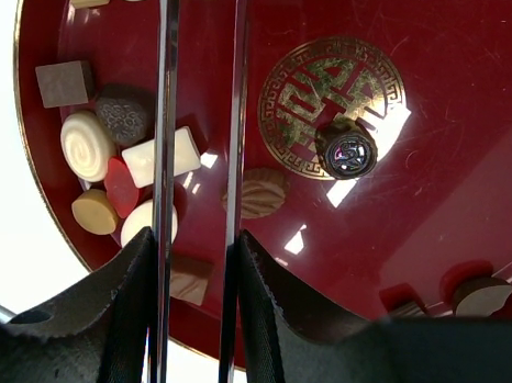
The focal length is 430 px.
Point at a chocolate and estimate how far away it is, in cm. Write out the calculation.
Location: (65, 83)
Edge pixels: (40, 88), (92, 80)
Size in the image = √((92 - 40)² + (88 - 80)²) = 53 px
Real size ≈ 2.5 cm
Distance from the camera = focal length · real size / size in the image = 430 · 2.5 / 53 = 20.3 cm
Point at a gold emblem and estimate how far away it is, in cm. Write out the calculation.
Location: (331, 77)
Edge pixels: (268, 147), (386, 58)
Size in the image = √((386 - 268)² + (147 - 58)²) = 148 px
Real size ≈ 6.9 cm
Distance from the camera = focal length · real size / size in the image = 430 · 6.9 / 148 = 20.0 cm
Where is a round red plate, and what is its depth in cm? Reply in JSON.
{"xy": [434, 14], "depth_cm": 18.8}
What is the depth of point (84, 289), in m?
0.091
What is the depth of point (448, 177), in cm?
21.3
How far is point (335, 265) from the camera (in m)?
0.240
